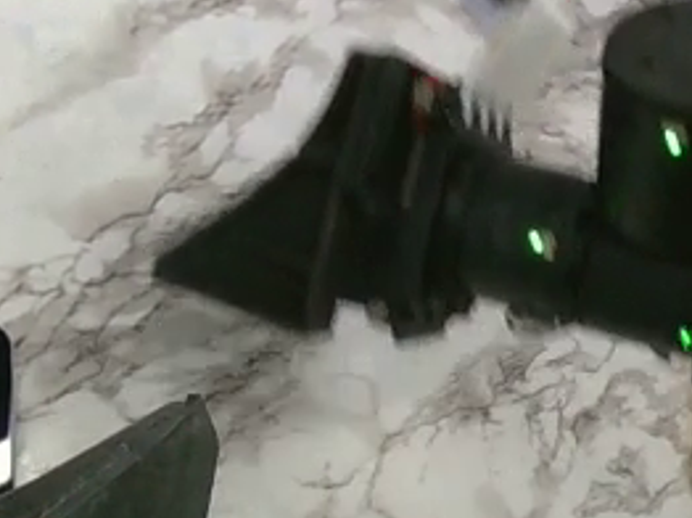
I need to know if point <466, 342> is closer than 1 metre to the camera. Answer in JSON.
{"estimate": true}

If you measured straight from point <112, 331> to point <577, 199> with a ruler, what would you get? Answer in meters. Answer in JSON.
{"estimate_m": 0.227}

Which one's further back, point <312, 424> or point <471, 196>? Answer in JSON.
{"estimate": "point <312, 424>"}

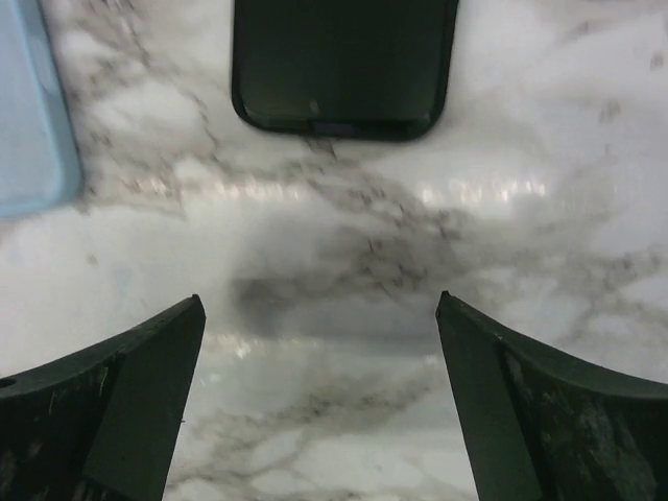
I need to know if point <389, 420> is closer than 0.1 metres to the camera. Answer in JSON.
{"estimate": false}

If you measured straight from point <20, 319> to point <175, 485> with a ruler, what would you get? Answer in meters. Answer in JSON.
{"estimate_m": 0.104}

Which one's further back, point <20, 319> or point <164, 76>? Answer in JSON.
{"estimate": "point <20, 319>"}

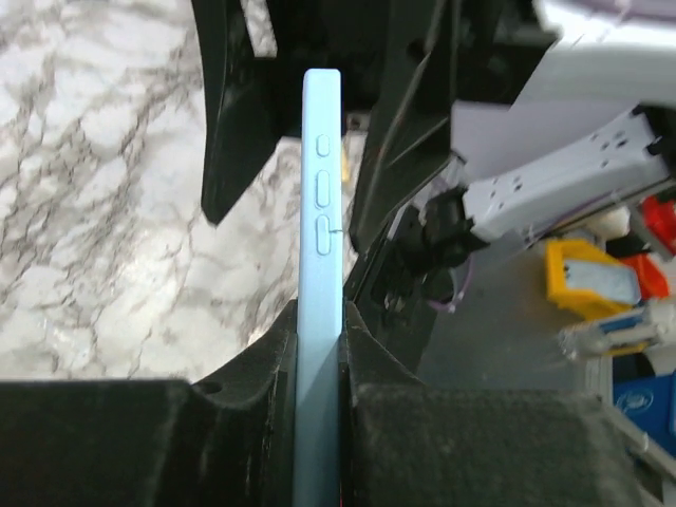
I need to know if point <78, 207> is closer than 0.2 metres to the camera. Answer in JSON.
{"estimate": false}

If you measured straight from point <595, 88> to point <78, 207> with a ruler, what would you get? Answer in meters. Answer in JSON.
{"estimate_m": 0.466}

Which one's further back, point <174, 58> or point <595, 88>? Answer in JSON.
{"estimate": "point <174, 58>"}

